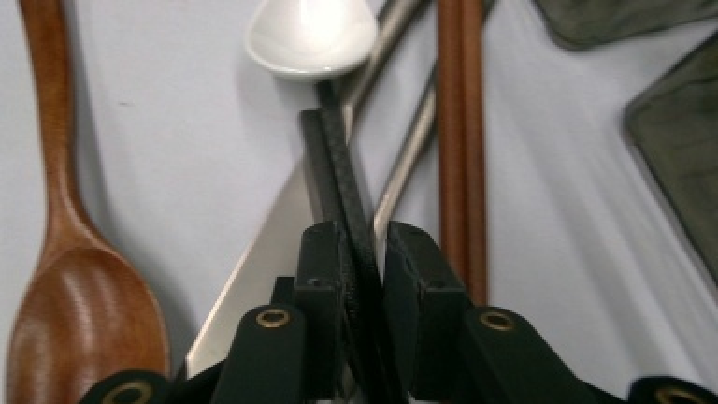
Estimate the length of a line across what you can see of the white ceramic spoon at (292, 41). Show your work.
Physical span ≈ 4.0 cm
Edges: (245, 41), (374, 41)
Span in pixels = 374 − 245 = 129 px
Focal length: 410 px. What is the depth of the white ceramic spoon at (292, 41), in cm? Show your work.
Distance from the camera = focal length × physical span / span in pixels = 410 × 4.0 / 129 = 12.7 cm
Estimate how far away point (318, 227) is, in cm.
9.3
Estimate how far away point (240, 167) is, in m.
0.129
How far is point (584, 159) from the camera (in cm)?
12.8
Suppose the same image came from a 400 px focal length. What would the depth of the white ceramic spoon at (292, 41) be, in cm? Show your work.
Distance from the camera = focal length × physical span / span in pixels = 400 × 4.0 / 129 = 12.4 cm
